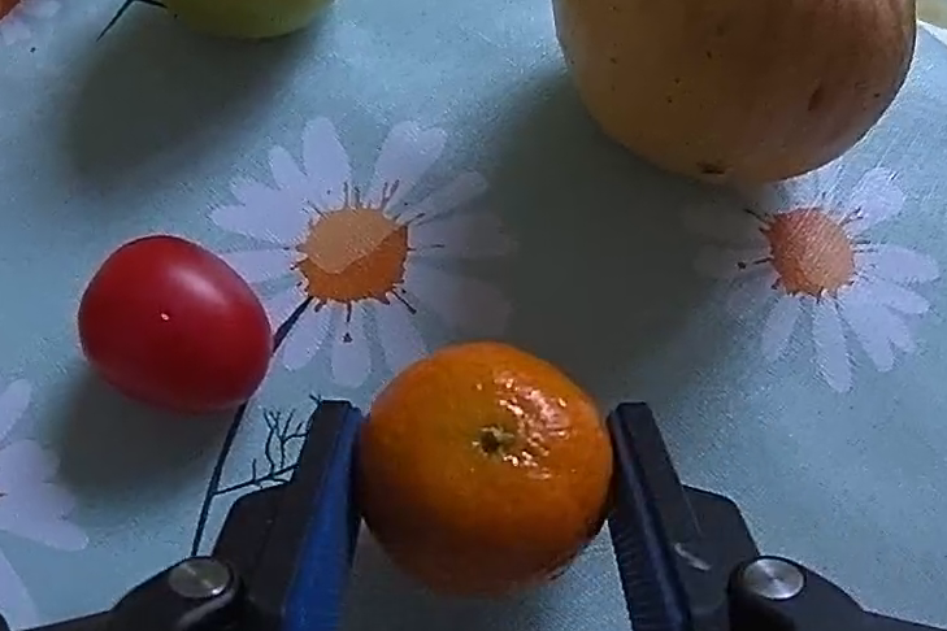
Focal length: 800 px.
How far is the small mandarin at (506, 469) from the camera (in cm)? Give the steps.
Real size ~ 3.3 cm
Edges: (364, 469), (612, 469)
Size in the image = 612 - 364 = 248 px
Distance from the camera = focal length * real size / size in the image = 800 * 3.3 / 248 = 10.6 cm
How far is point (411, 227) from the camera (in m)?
0.160
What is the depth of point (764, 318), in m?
0.155
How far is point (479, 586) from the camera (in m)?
0.105
